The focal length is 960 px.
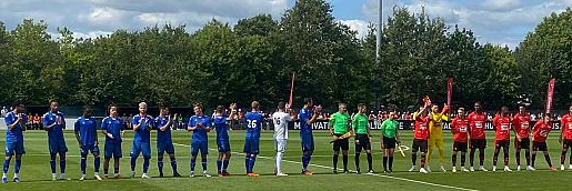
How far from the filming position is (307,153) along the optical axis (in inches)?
972

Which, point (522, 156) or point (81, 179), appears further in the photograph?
point (522, 156)

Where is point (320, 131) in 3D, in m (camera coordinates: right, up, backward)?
(2.33, -2.45, -64.98)

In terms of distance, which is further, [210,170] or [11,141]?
[210,170]

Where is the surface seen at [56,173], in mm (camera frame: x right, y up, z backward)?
(-5625, -1916, -23629)

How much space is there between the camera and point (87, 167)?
27334 millimetres

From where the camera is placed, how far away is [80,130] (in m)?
23.0

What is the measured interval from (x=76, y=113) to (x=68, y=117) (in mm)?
4529

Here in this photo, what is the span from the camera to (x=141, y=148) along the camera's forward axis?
2333cm

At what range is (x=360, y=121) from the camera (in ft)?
82.8

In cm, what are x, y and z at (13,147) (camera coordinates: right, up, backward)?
(-615, -117, -2185)

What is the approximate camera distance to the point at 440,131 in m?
26.8

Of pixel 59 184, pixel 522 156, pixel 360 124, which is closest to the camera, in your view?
pixel 59 184

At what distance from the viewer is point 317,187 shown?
2092cm

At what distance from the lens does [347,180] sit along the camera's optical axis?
2258 cm

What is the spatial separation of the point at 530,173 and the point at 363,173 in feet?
14.5

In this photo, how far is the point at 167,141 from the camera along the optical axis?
78.0ft

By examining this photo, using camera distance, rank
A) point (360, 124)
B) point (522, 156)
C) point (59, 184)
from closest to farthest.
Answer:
1. point (59, 184)
2. point (360, 124)
3. point (522, 156)

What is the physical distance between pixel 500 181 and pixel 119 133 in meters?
9.20

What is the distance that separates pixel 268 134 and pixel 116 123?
1356 inches

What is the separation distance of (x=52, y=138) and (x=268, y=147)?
61.6 ft

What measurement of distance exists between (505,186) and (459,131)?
189 inches

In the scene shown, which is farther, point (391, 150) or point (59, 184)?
point (391, 150)
